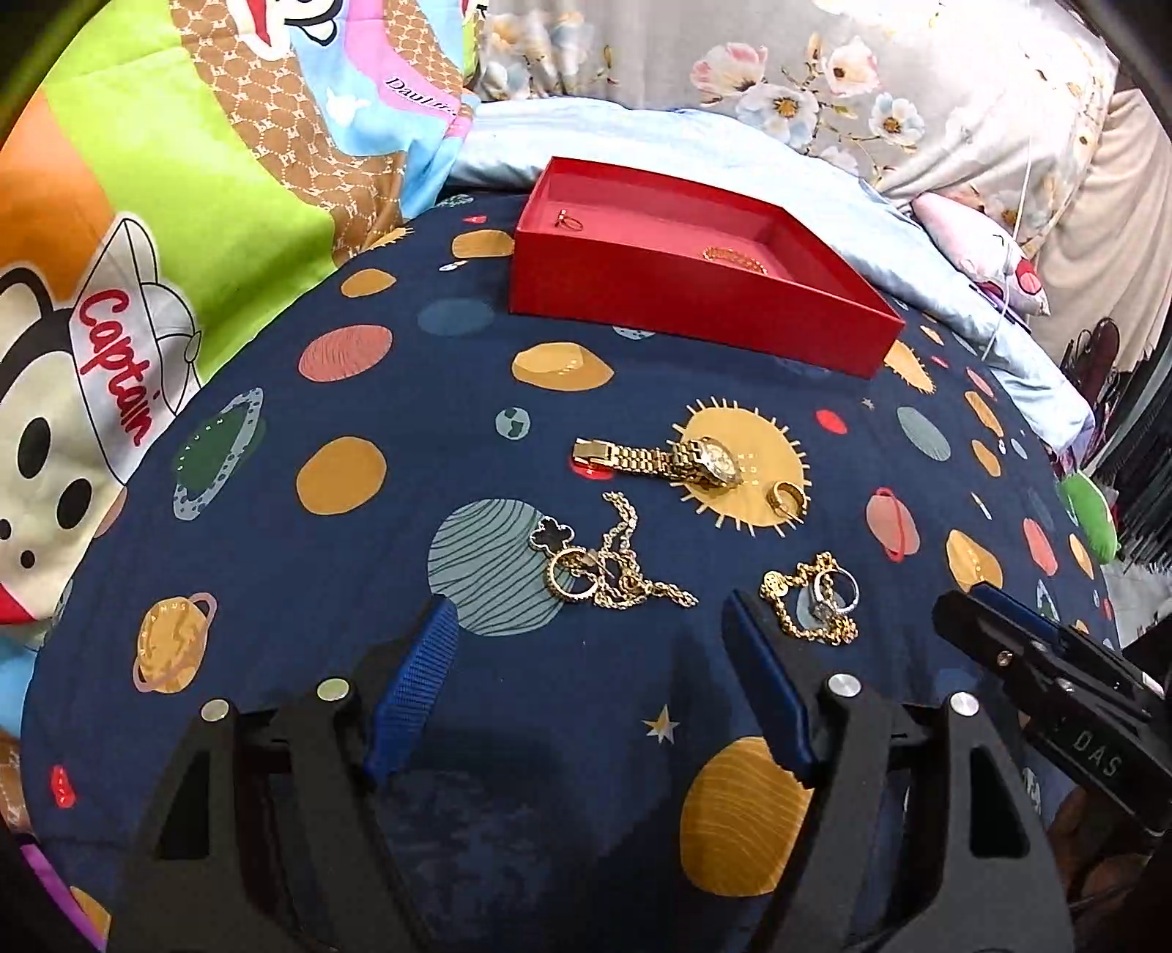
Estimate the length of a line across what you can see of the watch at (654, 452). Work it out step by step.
Actual span: about 6.6 cm
Edges: (576, 440), (738, 466)
Apparent span = sqrt((738 - 576)^2 + (466 - 440)^2) = 164 px
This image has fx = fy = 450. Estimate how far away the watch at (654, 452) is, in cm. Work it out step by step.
Depth = focal length * actual span / apparent span = 450 * 6.6 / 164 = 18.1 cm
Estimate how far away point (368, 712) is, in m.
0.07
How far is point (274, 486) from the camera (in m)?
0.14
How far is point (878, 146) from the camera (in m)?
0.78
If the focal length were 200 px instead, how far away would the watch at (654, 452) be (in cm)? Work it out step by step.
Depth = focal length * actual span / apparent span = 200 * 6.6 / 164 = 8.0 cm
